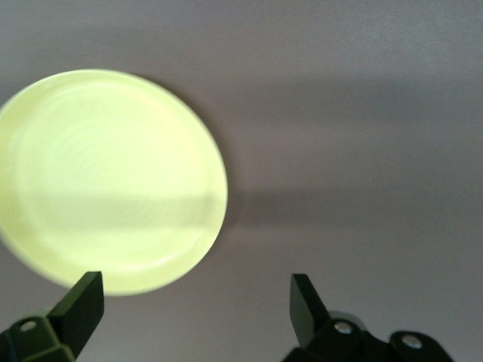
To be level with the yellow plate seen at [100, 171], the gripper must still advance 10 centimetres.
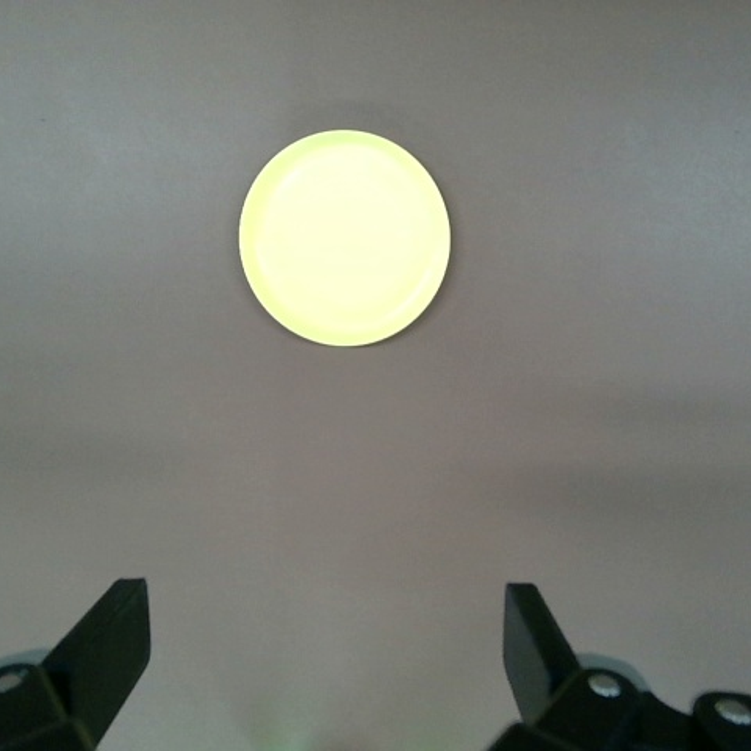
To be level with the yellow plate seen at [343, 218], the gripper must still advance 40 centimetres.
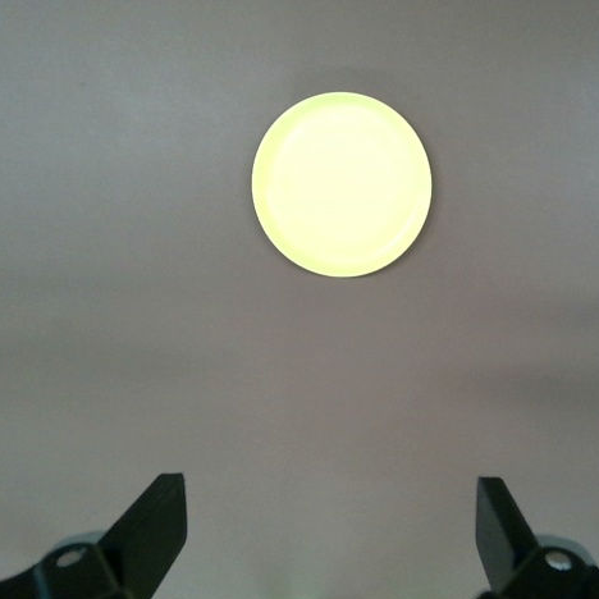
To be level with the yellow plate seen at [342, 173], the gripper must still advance 38 centimetres.
